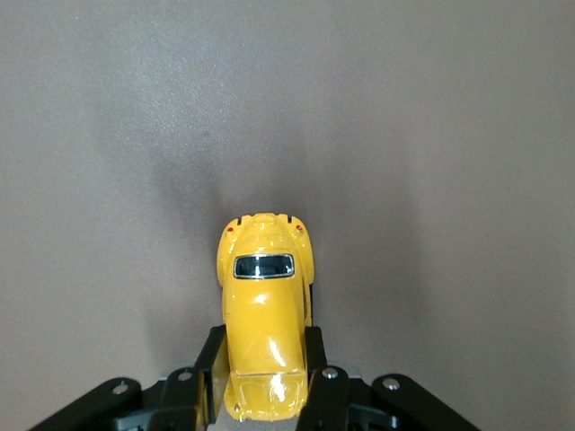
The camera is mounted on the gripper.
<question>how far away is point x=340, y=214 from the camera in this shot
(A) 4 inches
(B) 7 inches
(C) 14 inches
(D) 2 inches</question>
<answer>(B) 7 inches</answer>
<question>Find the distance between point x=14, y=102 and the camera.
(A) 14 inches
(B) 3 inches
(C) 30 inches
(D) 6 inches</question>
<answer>(D) 6 inches</answer>
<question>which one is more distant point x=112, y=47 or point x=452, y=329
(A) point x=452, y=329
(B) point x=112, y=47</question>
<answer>(A) point x=452, y=329</answer>
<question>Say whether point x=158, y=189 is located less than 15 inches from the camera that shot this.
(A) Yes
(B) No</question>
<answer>(A) Yes</answer>
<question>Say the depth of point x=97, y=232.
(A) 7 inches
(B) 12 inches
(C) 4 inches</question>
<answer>(A) 7 inches</answer>
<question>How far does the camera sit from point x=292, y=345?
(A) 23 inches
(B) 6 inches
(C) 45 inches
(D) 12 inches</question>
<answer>(B) 6 inches</answer>
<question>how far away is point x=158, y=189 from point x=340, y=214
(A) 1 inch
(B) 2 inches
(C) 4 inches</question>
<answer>(C) 4 inches</answer>
